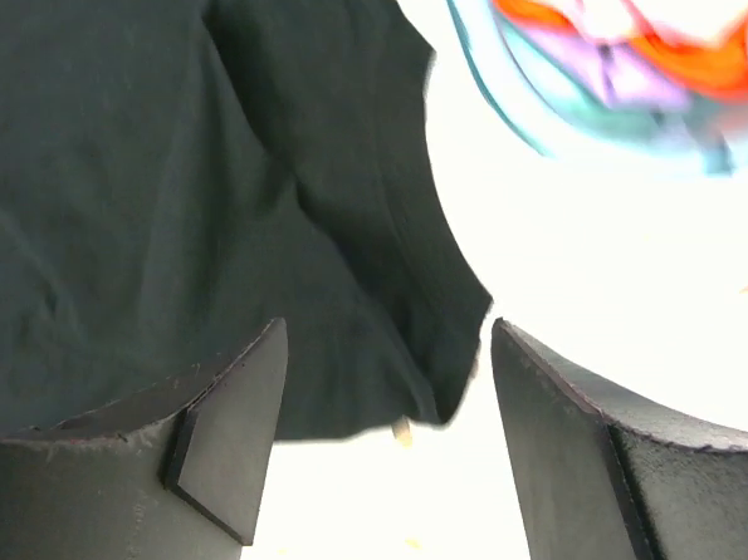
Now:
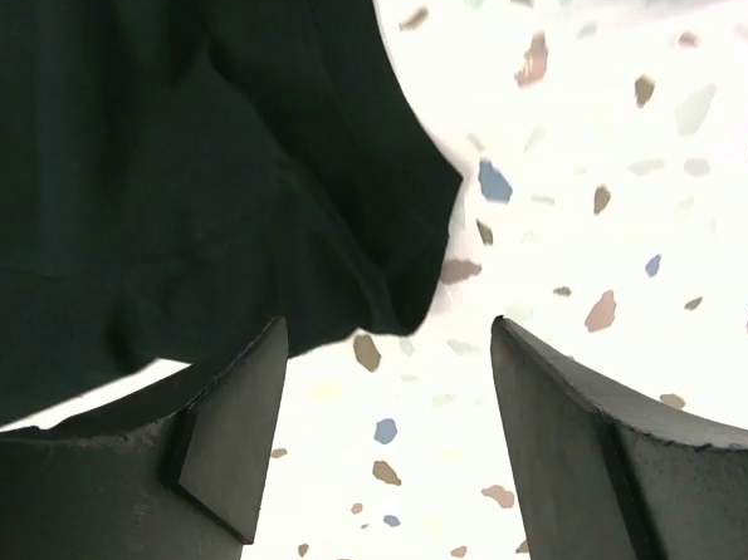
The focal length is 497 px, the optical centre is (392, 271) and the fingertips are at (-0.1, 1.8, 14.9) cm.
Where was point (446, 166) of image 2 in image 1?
[480, 287]
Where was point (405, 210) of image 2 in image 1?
[445, 321]
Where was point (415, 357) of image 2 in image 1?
[448, 446]
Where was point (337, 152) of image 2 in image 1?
[392, 274]
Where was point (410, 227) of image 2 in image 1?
[448, 336]
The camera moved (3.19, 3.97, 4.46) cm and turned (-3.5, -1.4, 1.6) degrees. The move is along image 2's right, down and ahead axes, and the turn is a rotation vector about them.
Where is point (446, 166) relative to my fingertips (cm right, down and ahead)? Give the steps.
Same point in image 1: (480, 287)
Lens distortion: small
Corrected for the turn = (480, 287) rotated by (3.5, 1.4, -1.6) degrees = (493, 254)
Shift in y = 254 − 166 = 88 px
Pixels from centre = 254 − 271 = -17 px
Depth = (focal length × move down − pixels from centre × move ahead) ÷ shift = (497 × 3.97 − (-17) × 4.46) ÷ 88 = (1973.09 − (-75.82)) ÷ 88 = 2048.91 ÷ 88 = 23.3 cm
Right of the camera = (x − centre x) × depth ÷ focal length = (446 − 392) × 23.3 ÷ 497 = 2.5 cm
Down from the camera = (y − centre y) × depth ÷ focal length = (166 − 271) × 23.3 ÷ 497 = -4.9 cm
Offset = (right, down, depth) − fingertips = (2.5, -4.9, 23.3) − (-0.1, 1.8, 14.9) = (2.6, -6.7, 8.4) cm
Would the fingertips close on that exact spot? no
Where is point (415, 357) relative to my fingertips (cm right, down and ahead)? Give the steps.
Same point in image 1: (448, 446)
Lens distortion: small
Corrected for the turn = (448, 446) rotated by (3.5, 1.4, -1.6) degrees = (464, 411)
Shift in y = 411 − 357 = 54 px
Pixels from centre = 411 − 271 = 140 px
Depth = (focal length × move down − pixels from centre × move ahead) ÷ shift = (497 × 3.97 − 140 × 4.46) ÷ 54 = (1973.09 − 624.4) ÷ 54 = 1348.69 ÷ 54 = 25.0 cm
Right of the camera = (x − centre x) × depth ÷ focal length = (415 − 392) × 25.0 ÷ 497 = 1.2 cm
Down from the camera = (y − centre y) × depth ÷ focal length = (357 − 271) × 25.0 ÷ 497 = 4.3 cm
Offset = (right, down, depth) − fingertips = (1.2, 4.3, 25.0) − (-0.1, 1.8, 14.9) = (1.3, 2.5, 10.1) cm
Would the fingertips close on that exact spot? no
